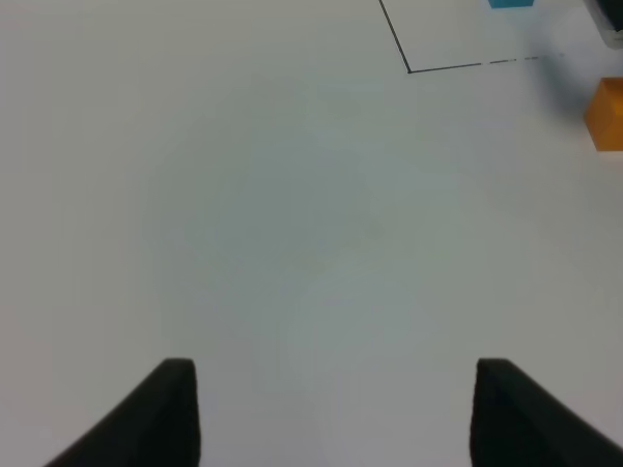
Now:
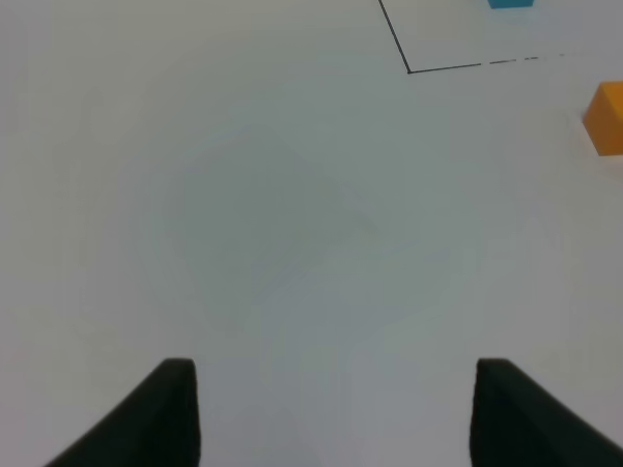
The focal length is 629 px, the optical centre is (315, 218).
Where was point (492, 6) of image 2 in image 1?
[493, 6]
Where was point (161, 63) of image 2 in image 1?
[161, 64]
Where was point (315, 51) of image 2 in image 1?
[315, 51]
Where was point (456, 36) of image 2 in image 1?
[456, 36]
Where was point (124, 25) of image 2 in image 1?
[124, 26]
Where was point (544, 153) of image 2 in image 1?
[544, 152]
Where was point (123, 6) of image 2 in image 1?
[123, 8]
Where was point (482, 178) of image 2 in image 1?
[482, 178]
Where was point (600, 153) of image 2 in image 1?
[598, 149]
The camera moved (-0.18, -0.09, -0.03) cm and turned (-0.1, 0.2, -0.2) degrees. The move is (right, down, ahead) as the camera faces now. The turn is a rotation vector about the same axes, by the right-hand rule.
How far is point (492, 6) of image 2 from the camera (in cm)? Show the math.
In image 1: (493, 6)
Lens distortion: small
With the camera's turn undone = (493, 6) rotated by (0.1, -0.2, 0.2) degrees = (491, 6)
Shift in x = 491 - 492 = -1 px, too small to triangulate
Depth by eye ≈ 49.2 cm
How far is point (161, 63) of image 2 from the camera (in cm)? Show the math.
In image 1: (161, 64)
Lens distortion: small
With the camera's turn undone = (161, 64) rotated by (0.1, -0.2, 0.2) degrees = (159, 62)
Shift in x = 159 - 161 = -2 px, too small to triangulate
Depth by eye ≈ 44.6 cm
